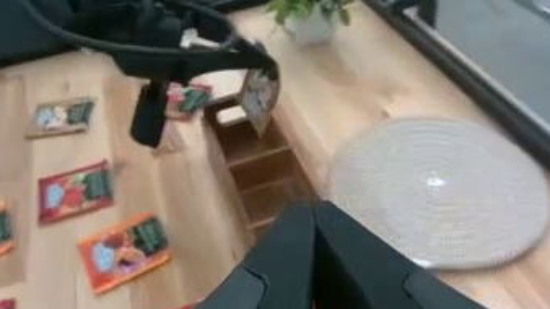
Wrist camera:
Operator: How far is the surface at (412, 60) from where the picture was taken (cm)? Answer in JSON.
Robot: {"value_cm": 66.4}
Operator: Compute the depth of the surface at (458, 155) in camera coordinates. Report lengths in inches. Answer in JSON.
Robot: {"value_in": 20.6}
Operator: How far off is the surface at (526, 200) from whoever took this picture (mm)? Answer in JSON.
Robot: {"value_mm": 471}
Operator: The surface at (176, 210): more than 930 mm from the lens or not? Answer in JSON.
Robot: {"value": false}
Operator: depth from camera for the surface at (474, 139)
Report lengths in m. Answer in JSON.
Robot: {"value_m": 0.538}
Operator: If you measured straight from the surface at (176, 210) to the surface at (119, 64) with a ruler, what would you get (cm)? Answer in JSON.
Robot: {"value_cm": 18.0}
